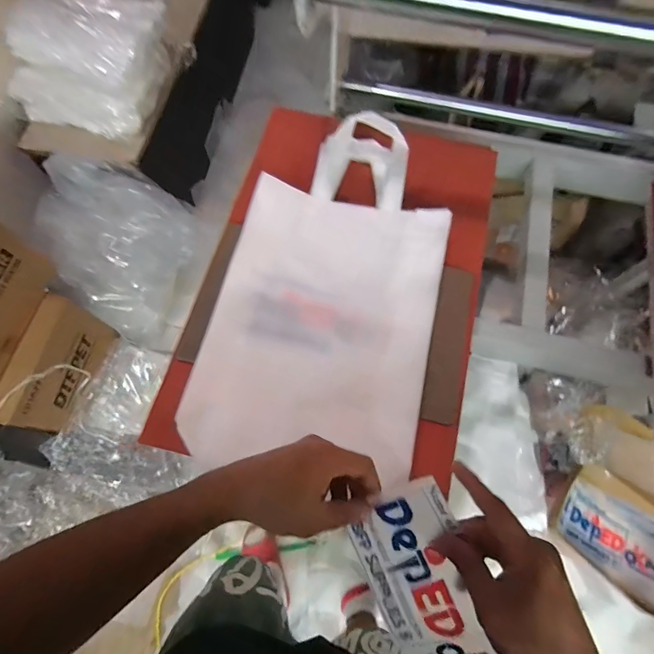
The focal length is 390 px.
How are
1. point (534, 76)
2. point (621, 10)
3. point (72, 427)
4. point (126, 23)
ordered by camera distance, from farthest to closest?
1. point (534, 76)
2. point (72, 427)
3. point (126, 23)
4. point (621, 10)

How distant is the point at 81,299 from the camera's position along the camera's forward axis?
1.29 meters

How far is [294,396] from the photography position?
52.3cm

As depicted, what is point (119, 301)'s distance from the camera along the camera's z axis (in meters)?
1.26

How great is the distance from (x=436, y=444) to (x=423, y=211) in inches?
13.17

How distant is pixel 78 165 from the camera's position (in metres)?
1.06

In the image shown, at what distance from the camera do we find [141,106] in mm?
1190

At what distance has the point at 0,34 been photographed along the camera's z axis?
141.9 centimetres

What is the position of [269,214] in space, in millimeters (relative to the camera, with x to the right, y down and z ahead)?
(-86, -167, 572)

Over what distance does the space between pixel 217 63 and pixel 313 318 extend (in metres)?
1.66

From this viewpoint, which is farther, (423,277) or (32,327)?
(32,327)

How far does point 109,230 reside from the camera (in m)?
1.20

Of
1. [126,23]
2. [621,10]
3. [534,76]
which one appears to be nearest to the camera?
[621,10]

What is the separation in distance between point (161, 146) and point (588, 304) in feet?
5.12

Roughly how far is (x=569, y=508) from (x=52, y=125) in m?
1.83

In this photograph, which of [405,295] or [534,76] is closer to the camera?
[405,295]

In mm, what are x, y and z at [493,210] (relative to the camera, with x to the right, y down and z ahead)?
(595, -416, 1381)

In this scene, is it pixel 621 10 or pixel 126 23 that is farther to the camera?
pixel 126 23

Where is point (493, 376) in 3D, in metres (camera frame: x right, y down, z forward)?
(0.400, 0.120, 0.930)

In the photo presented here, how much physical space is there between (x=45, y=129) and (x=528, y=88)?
182.1cm

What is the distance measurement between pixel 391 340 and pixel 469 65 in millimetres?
1620

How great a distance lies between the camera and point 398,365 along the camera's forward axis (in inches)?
20.42
